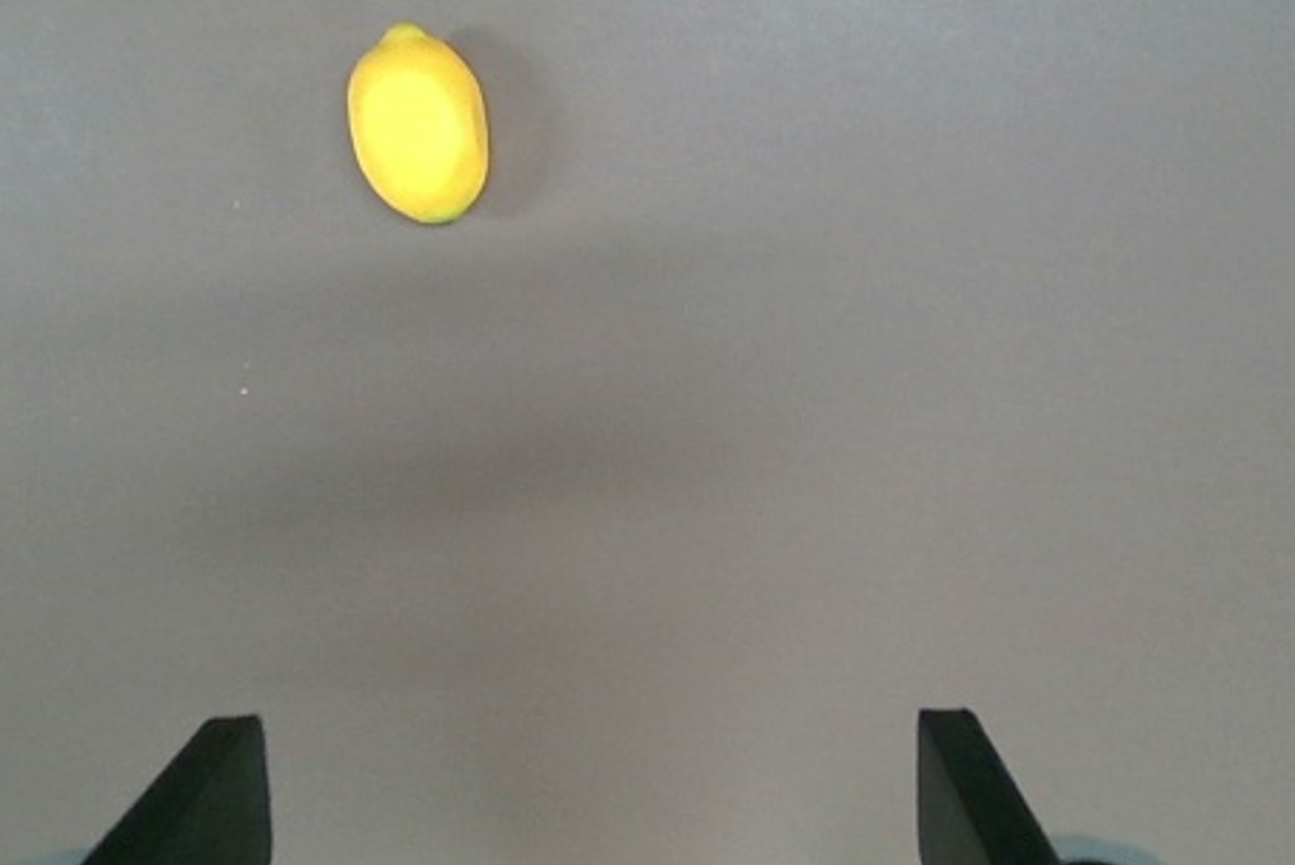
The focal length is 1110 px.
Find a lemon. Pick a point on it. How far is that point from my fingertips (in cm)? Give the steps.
Where the fingertips would meet: pixel (593, 732), depth ≈ 16.4 cm
Lemon: pixel (415, 95), depth ≈ 49.0 cm
Ahead = object depth − fingertip depth = 49.0 − 16.4 = 32.6 cm
Right of the fingertips ≈ -10.1 cm
Down from the fingertips ≈ -16.4 cm
Distance = √(ahead² + right² + down²) = √(32.6² + (-10.1)² + (-16.4)²) = 37.9 cm
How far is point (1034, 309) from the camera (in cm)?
55.3
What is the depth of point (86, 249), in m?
0.565
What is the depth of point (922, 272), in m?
0.552
